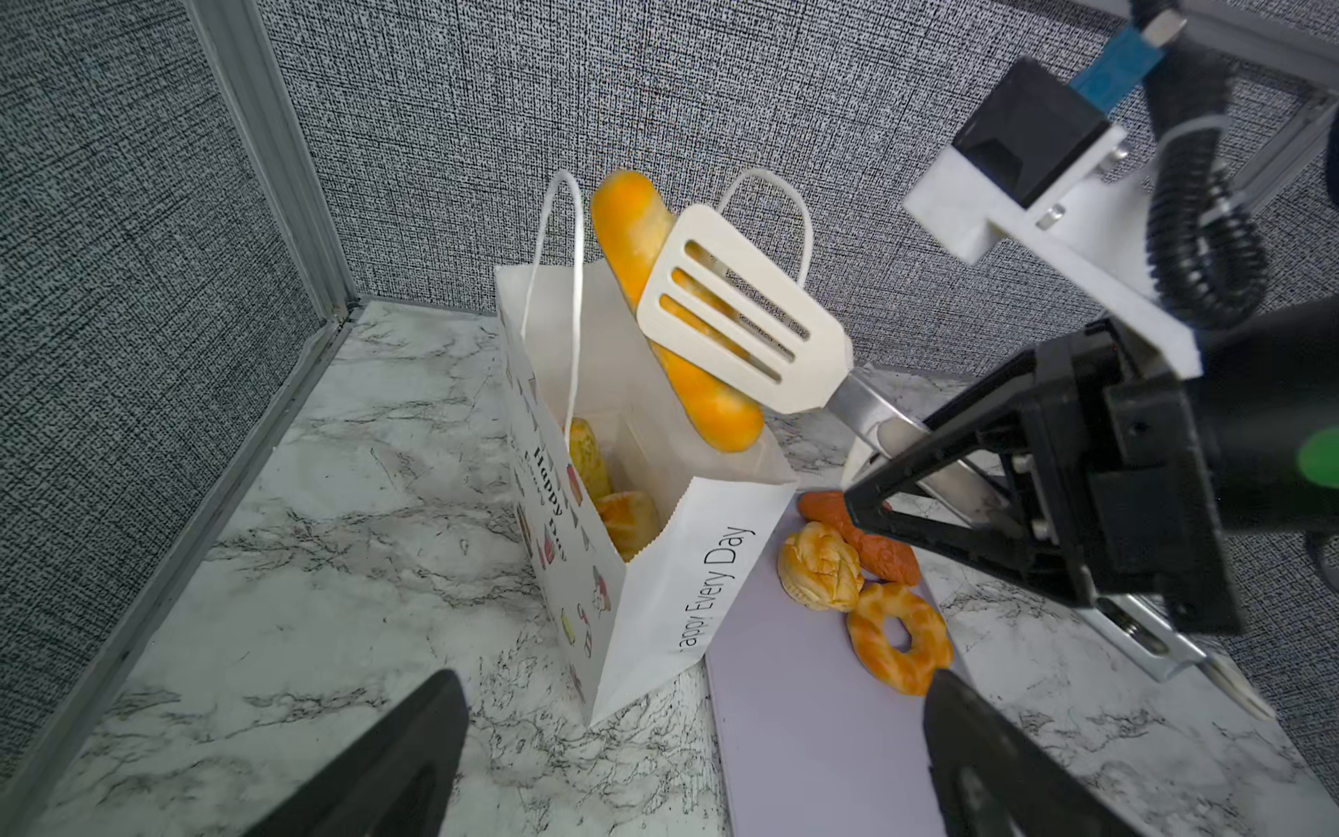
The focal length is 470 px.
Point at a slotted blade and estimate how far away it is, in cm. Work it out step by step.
Position in the image: (806, 364)
Edge pixels: (657, 260), (849, 370)
Size in the image = sqrt((849 - 657)^2 + (370 - 260)^2) = 221 px
Real size: about 8.7 cm
Depth = focal length * real size / size in the image = 470 * 8.7 / 221 = 18.5 cm
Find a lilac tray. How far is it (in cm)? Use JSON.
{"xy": [825, 759], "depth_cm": 40.3}
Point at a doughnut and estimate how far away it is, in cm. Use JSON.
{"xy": [886, 600], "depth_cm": 48.8}
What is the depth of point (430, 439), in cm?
52.6
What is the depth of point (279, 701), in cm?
35.7
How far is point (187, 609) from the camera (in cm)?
38.2
